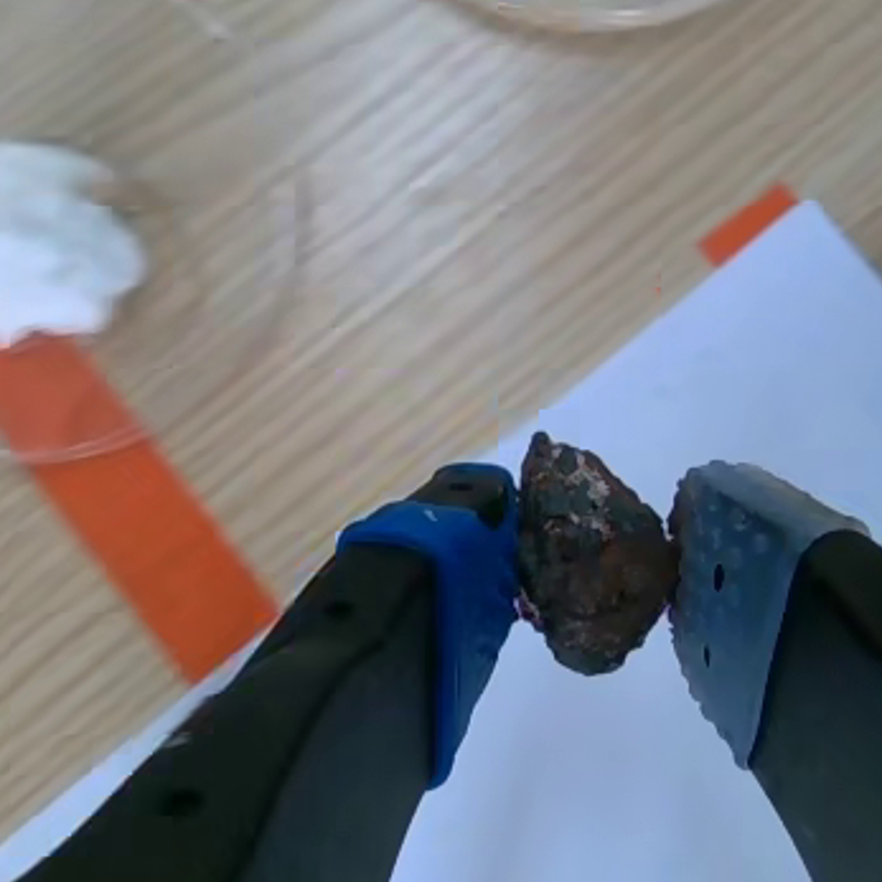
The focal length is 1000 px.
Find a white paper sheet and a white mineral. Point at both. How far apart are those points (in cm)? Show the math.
White paper sheet: pixel (705, 873), depth ~ 16.3 cm
White mineral: pixel (47, 263), depth ~ 16.2 cm
Difference across the image ~ 14.6 cm
Depth difference = 16.3 - 16.2 = 0.1 cm
Distance = sqrt(difference across the image**2 + depth difference**2) = sqrt(14.6**2 + 0.1**2) = 14.6 cm
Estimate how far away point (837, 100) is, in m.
0.181
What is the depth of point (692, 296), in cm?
17.6
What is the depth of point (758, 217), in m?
0.178
